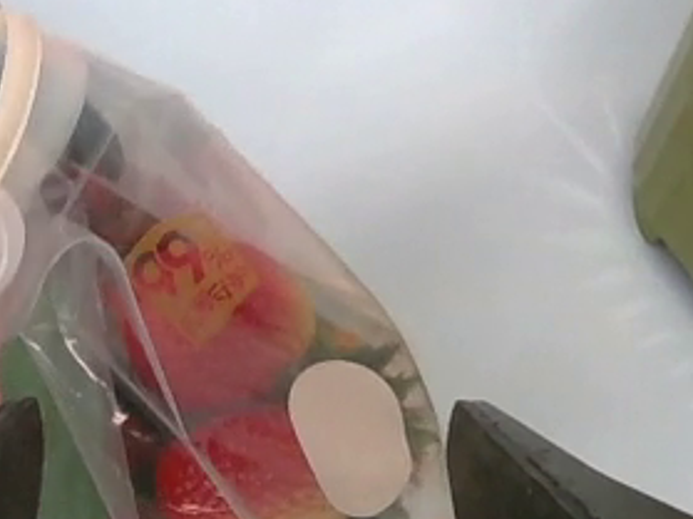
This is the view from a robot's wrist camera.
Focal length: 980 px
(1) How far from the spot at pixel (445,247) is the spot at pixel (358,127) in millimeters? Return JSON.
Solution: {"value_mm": 78}
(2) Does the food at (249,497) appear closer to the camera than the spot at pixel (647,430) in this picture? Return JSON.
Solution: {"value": true}
